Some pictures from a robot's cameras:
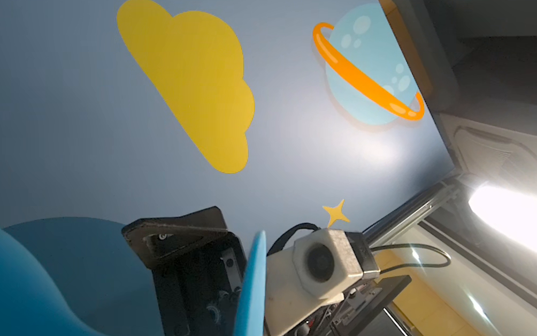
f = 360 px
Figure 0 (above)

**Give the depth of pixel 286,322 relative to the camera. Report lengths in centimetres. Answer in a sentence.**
From the viewpoint of this photo, pixel 286,322 is 24.1 cm away.

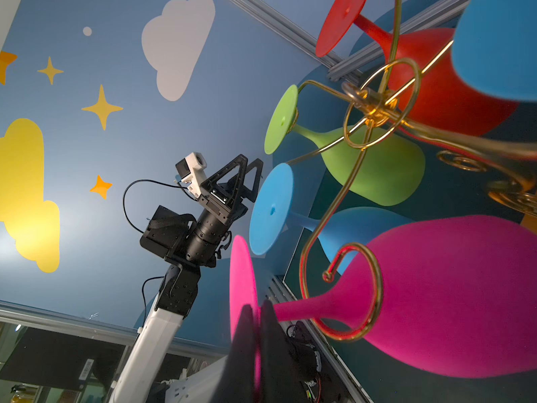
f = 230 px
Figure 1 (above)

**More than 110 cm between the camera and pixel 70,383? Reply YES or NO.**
NO

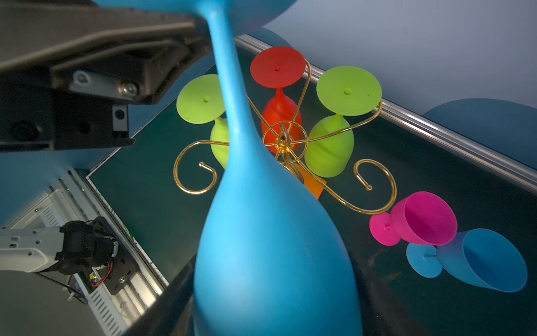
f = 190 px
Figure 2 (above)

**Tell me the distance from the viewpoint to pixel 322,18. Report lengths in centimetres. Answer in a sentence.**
The depth of pixel 322,18 is 52.4 cm.

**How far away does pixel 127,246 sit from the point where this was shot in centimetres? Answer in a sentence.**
The camera is separated from pixel 127,246 by 49.8 cm.

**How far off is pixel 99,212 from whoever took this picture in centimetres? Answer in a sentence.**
The camera sees pixel 99,212 at a depth of 54.9 cm.

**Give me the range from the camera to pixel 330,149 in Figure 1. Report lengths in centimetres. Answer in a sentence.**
Pixel 330,149 in Figure 1 is at a depth of 25.6 cm.

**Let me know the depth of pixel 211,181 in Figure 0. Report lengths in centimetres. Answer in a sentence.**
Pixel 211,181 in Figure 0 sits 72.6 cm from the camera.

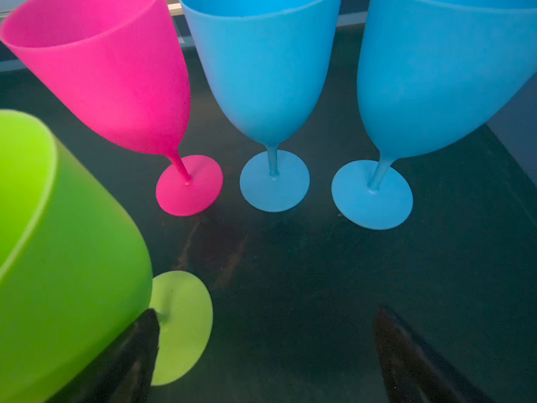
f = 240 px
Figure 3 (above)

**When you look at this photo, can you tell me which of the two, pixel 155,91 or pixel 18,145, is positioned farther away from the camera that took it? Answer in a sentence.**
For pixel 155,91 versus pixel 18,145, the deeper object is pixel 155,91.

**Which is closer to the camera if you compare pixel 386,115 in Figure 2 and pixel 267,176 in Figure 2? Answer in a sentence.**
The nearer to the camera, of pixel 386,115 in Figure 2 and pixel 267,176 in Figure 2, is pixel 267,176 in Figure 2.

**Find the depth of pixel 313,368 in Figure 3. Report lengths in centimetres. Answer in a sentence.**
Seen from the camera, pixel 313,368 in Figure 3 lies at a depth of 17.5 cm.

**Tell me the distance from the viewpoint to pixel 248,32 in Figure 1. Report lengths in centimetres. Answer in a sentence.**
From the lens, pixel 248,32 in Figure 1 is about 66.9 cm away.

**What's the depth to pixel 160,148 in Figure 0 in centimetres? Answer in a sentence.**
The image puts pixel 160,148 in Figure 0 at a depth of 67.5 cm.

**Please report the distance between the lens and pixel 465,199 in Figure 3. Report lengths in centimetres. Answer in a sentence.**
From where the picture was taken, pixel 465,199 in Figure 3 is about 22.7 cm away.

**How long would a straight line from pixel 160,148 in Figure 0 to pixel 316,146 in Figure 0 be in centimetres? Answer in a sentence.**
The distance separating pixel 160,148 in Figure 0 and pixel 316,146 in Figure 0 is roughly 32.1 cm.

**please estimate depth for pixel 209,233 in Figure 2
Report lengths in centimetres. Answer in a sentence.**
Pixel 209,233 in Figure 2 lies at roughly 6.9 cm from the camera.

